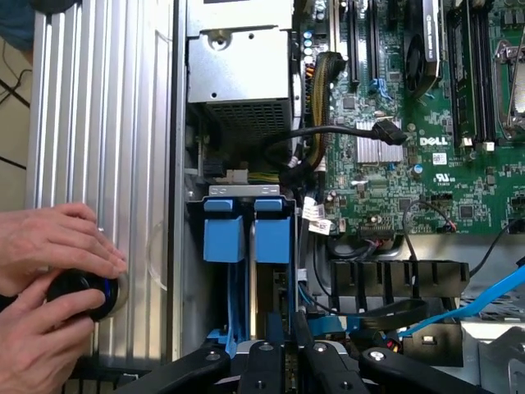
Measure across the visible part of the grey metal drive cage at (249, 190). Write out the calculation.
Physical size ≈ 4.4 cm
Edge pixels: (208, 191), (279, 190)
Size in pixels = √((279 − 208)² + (191 − 190)²) = 71 px
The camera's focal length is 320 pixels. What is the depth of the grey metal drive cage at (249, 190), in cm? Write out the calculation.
Depth = focal length × physical size / size in pixels = 320 × 4.4 / 71 = 19.8 cm
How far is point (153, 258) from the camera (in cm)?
37.3
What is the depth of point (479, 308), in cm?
20.4
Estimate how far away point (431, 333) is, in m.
0.235
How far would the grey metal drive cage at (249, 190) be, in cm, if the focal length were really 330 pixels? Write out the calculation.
Depth = focal length × physical size / size in pixels = 330 × 4.4 / 71 = 20.5 cm
